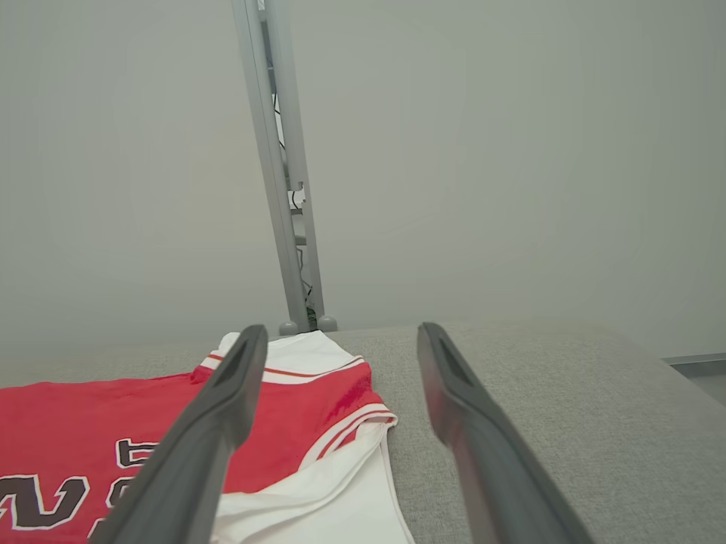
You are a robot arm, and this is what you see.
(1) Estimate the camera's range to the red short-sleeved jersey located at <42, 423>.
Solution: 283mm
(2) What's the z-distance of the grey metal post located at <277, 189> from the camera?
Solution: 648mm
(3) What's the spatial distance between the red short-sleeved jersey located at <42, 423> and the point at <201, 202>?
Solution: 433mm
